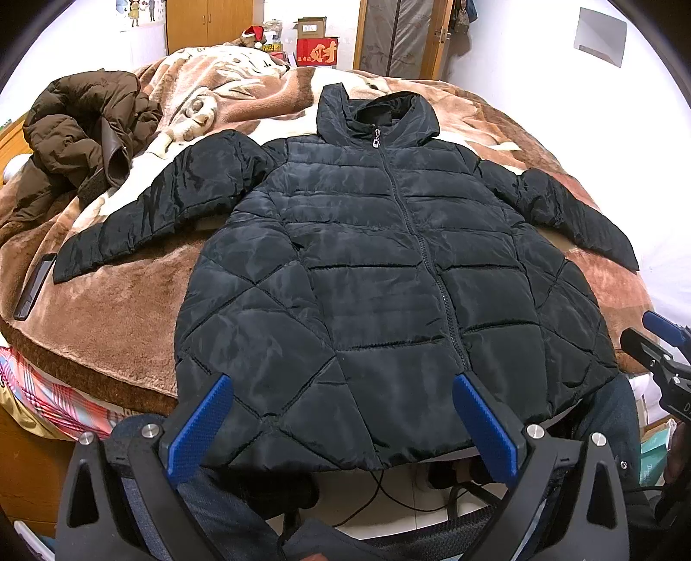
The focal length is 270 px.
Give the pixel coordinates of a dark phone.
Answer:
[35,287]

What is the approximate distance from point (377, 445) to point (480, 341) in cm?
13.9

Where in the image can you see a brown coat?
[87,130]

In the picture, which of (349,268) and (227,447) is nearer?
(227,447)

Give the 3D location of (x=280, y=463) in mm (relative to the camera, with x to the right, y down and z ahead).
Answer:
(-40, 110, 148)

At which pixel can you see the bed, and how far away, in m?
[143, 276], 0.268 m

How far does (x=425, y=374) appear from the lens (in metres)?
0.213

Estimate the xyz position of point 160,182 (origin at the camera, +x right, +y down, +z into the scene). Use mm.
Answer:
(-293, -184, 326)

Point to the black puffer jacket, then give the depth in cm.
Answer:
[380, 268], 27.1 cm

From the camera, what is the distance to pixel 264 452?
14.9cm

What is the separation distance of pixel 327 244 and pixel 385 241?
66 millimetres

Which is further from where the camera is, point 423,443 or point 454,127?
point 454,127

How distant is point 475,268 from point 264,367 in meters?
0.249

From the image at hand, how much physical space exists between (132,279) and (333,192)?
0.298m

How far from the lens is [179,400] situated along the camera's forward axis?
0.159 m

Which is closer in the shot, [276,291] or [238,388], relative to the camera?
[238,388]

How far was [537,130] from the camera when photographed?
1091 millimetres

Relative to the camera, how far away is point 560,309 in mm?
247

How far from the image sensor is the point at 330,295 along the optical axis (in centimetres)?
24.9

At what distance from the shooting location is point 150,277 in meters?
0.267

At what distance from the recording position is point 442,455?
181 mm
